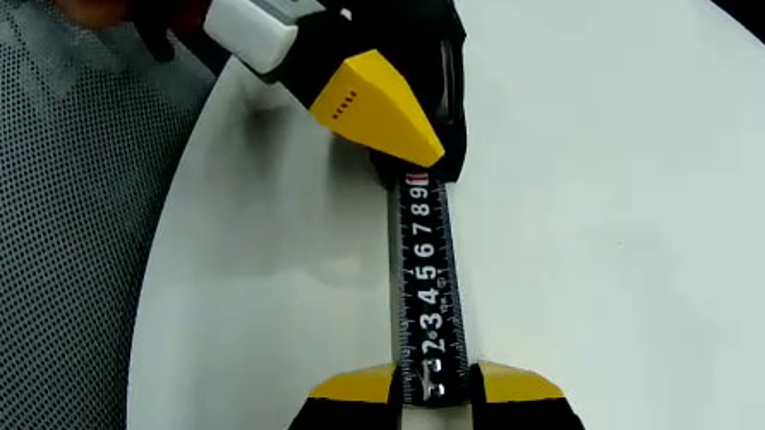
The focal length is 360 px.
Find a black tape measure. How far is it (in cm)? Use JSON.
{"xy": [433, 355], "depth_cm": 11.3}
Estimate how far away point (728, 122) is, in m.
0.19
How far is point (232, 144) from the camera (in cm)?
20.3
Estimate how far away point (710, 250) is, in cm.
14.0
